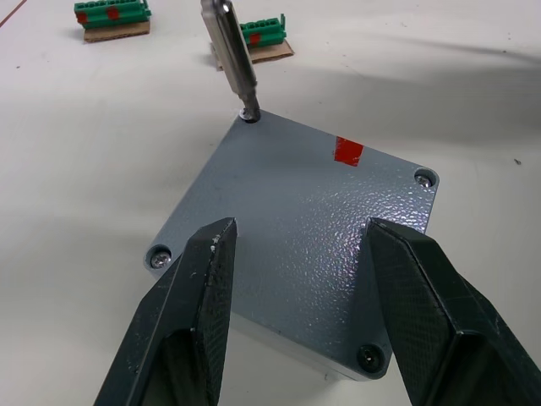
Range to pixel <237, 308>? 9.2 cm
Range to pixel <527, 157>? 18.0 cm
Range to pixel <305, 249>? 9.9 cm
